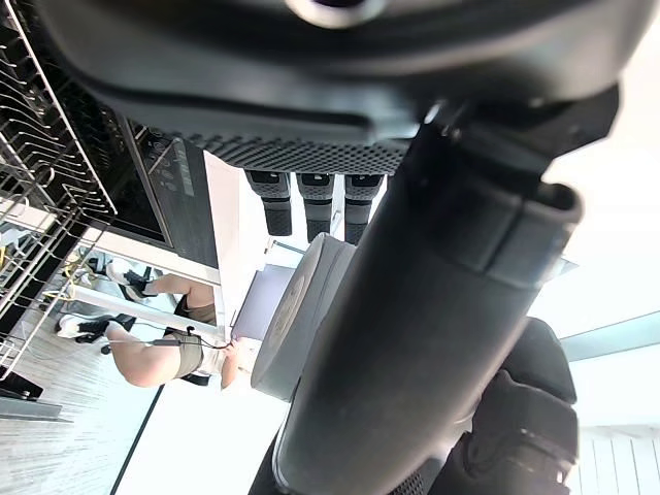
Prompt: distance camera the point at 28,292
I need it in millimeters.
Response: That's 507 millimeters.

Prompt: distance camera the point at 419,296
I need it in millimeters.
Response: That's 48 millimeters.

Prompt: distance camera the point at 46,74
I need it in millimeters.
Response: That's 366 millimeters.

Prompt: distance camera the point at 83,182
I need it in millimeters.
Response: That's 529 millimeters.

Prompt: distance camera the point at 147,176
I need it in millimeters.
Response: That's 477 millimeters.

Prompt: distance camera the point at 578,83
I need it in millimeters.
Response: That's 40 millimeters.

